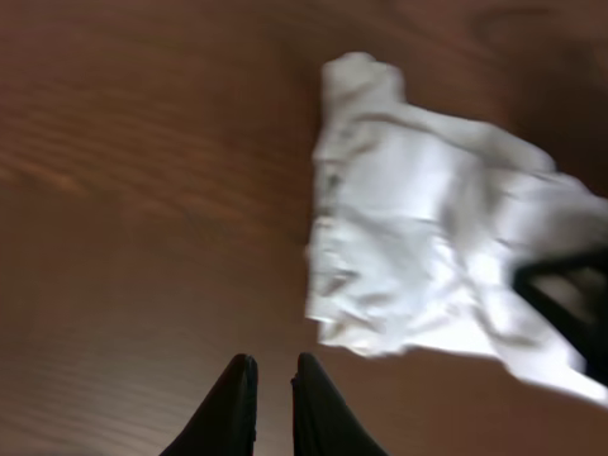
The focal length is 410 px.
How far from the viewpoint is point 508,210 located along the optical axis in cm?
27.9

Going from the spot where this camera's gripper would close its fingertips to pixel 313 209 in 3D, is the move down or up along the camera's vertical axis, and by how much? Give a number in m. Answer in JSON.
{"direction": "up", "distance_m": 0.049}

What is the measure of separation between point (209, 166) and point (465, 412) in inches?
11.15

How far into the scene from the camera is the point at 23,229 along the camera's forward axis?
300 mm

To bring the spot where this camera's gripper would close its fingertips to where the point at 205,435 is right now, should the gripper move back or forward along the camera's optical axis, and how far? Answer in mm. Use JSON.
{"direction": "back", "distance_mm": 34}

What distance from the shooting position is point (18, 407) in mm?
277

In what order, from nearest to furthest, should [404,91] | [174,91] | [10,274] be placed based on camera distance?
[10,274] < [174,91] < [404,91]

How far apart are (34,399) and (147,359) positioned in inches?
3.32

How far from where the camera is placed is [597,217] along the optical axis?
0.912 feet

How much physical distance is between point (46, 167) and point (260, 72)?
7.71 inches

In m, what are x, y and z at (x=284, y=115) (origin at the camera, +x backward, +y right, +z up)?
(-0.356, -0.018, 0.097)

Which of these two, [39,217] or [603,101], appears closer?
[39,217]

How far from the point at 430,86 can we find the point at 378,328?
225mm

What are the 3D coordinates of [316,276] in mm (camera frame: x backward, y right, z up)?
(-318, 8, -37)

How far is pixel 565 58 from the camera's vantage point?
16.41 inches

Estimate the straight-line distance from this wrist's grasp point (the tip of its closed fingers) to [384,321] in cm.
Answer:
22.7

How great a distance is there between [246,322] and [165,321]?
0.062m

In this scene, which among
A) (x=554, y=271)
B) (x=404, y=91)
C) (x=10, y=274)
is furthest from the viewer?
(x=404, y=91)

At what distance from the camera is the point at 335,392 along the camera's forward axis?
76 millimetres

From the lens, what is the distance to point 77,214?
310mm

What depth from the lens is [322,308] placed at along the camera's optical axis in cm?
31.3

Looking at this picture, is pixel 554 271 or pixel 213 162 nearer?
pixel 554 271

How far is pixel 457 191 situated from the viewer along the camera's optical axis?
300 mm

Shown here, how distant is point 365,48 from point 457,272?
0.218m

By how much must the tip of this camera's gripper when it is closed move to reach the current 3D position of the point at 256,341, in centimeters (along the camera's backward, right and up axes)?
(-22.1, -2.8, -5.4)

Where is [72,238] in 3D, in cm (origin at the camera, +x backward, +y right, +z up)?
(-30.6, -18.1, -0.8)

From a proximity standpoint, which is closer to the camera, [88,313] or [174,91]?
[88,313]
